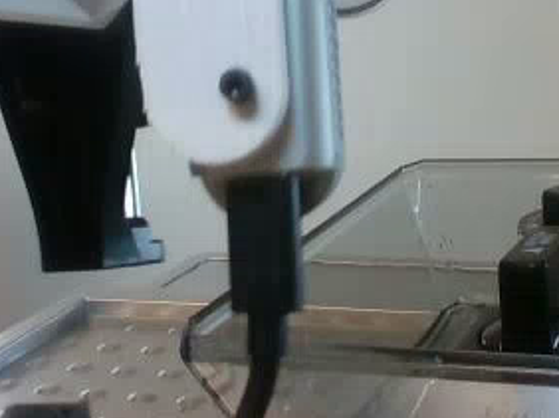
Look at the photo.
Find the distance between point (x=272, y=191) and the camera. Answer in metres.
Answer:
0.195 m.
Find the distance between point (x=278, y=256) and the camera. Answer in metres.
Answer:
0.197 m.
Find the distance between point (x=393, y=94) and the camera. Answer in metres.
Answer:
1.147 m.
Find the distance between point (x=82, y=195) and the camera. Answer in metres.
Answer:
0.267 m.
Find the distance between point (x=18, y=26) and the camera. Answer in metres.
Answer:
0.258 m.
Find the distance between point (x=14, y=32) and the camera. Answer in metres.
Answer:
0.258 m.
